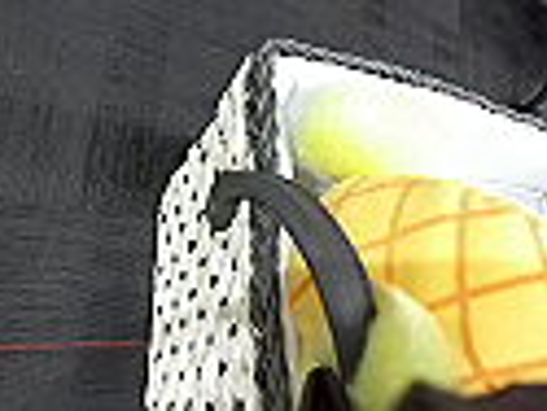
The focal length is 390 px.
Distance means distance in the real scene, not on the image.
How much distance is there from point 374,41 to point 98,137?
2.183 ft

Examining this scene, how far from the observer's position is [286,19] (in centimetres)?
81.2

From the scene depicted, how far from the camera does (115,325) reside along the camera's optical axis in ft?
1.904

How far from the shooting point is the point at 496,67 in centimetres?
118.2

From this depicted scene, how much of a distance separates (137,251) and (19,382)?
225mm

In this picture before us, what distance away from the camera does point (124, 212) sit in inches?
23.96

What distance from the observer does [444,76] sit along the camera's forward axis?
104.5 cm

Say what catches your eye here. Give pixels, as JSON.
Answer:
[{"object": "pineapple plush", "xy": [470, 282]}, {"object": "basket", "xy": [207, 312]}]

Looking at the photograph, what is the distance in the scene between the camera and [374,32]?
0.935 metres

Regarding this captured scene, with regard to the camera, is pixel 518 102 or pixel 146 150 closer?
pixel 146 150

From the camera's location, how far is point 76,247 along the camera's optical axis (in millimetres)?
570

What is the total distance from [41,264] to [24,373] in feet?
0.474

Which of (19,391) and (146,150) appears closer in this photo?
(19,391)

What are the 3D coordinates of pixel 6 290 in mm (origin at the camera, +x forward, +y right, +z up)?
(523, -353, -113)

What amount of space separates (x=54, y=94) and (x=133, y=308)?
337 millimetres

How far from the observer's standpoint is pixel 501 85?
3.873 ft

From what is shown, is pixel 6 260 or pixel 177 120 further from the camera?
pixel 177 120

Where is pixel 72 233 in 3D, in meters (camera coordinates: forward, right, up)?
(0.570, -0.289, -0.041)
